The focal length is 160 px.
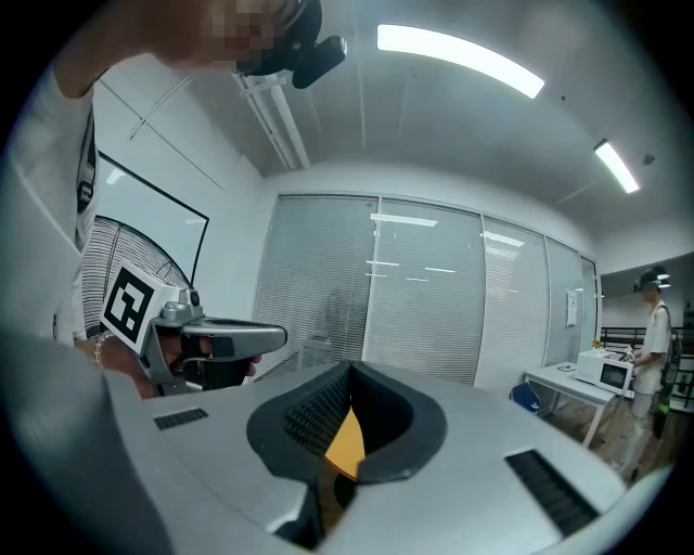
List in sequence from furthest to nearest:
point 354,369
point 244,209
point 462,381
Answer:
point 244,209, point 462,381, point 354,369

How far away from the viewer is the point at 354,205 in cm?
167.2

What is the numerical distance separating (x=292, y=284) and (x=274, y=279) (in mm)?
207

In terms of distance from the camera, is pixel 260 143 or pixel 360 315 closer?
pixel 360 315

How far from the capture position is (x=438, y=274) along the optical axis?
1480 mm

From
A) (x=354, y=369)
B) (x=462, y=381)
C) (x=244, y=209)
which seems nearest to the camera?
(x=354, y=369)

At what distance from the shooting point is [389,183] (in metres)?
1.678

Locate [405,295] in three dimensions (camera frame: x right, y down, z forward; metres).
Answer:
(0.531, 0.163, 1.464)

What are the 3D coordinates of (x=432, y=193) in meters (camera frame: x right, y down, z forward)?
(0.974, -0.979, 1.642)

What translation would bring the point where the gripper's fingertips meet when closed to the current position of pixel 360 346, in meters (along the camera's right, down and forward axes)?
(0.121, 0.564, 1.295)

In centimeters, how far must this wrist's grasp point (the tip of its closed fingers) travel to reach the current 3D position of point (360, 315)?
139.1

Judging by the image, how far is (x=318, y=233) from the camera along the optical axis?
164.3cm

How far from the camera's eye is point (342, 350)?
1405 millimetres

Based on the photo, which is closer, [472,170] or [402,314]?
[402,314]

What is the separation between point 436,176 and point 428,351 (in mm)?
2015

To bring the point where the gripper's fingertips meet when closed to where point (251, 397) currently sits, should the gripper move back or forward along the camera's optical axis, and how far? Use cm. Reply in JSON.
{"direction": "back", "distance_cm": 5.3}

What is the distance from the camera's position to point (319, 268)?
1577mm

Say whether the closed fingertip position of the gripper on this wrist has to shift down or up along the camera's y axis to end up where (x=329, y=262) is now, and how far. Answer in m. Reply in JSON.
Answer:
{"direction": "up", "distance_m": 0.200}

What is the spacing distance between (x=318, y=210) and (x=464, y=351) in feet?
6.825

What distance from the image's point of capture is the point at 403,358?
1337mm

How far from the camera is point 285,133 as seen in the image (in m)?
1.385

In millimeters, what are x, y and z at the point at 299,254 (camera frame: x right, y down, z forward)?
(-492, -243, 1620)

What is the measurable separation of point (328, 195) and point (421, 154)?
141.2 centimetres

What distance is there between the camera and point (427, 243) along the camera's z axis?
155.4 centimetres

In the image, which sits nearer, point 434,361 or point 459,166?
point 434,361

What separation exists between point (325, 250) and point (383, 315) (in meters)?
0.837

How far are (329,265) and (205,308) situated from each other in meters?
1.296
